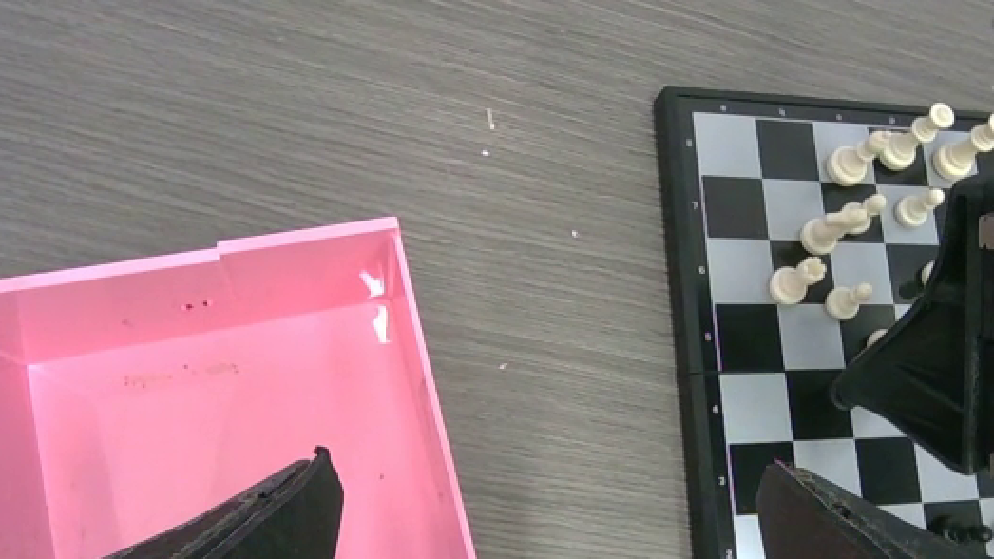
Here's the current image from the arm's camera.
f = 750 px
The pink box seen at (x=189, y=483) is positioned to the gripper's left.
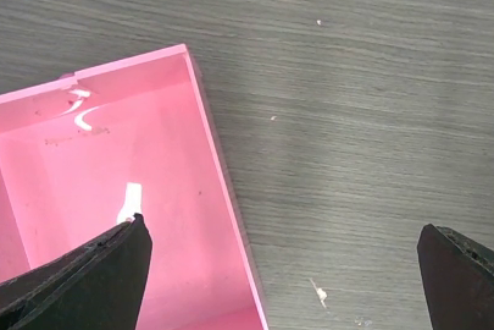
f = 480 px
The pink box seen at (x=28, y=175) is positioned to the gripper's left.
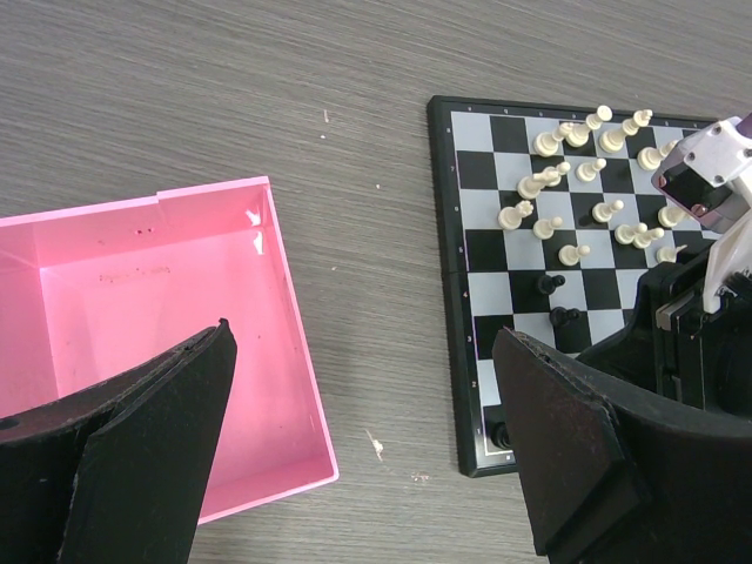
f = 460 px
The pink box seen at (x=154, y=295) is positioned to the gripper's left.
